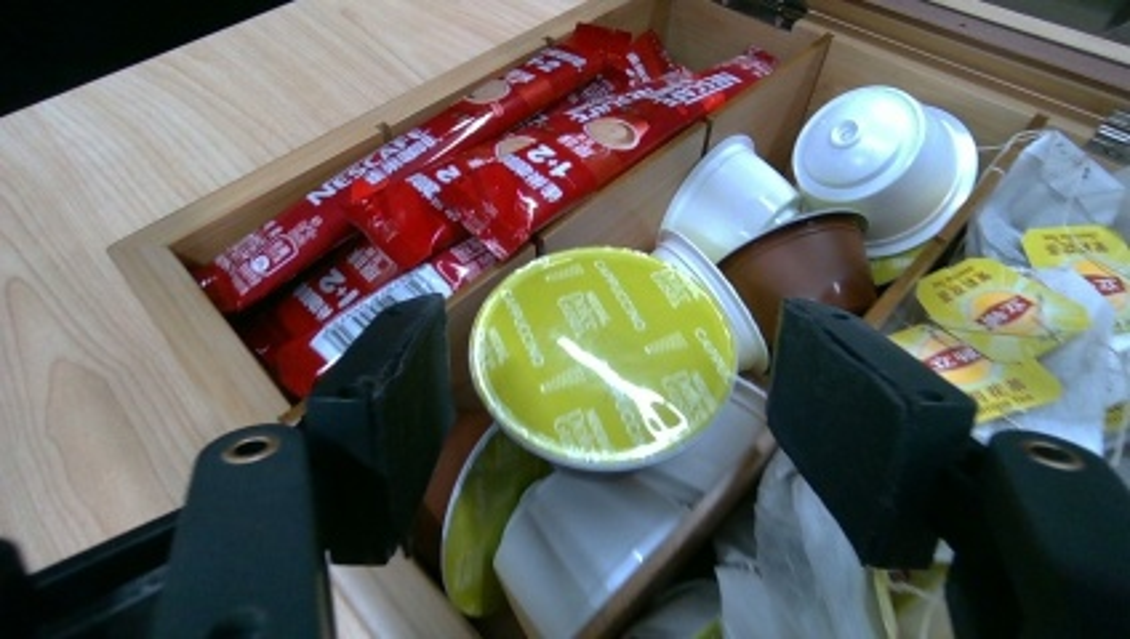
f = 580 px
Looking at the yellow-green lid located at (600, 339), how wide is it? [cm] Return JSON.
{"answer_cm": 4.9}
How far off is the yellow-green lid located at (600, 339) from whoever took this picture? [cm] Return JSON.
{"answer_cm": 11.4}
